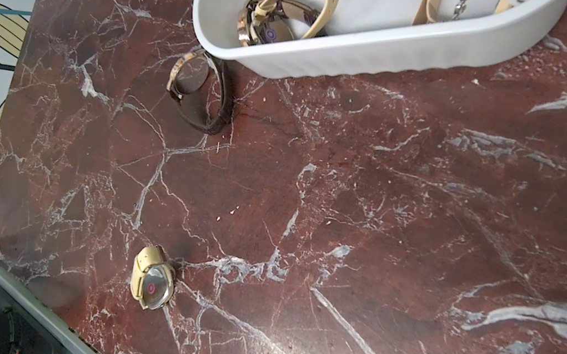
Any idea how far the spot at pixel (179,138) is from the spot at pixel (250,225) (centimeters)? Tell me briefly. Around 12.2 cm.
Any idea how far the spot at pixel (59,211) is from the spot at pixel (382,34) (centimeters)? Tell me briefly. Around 42.3 cm.
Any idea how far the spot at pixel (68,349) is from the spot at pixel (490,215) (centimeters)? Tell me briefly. Around 41.8 cm.
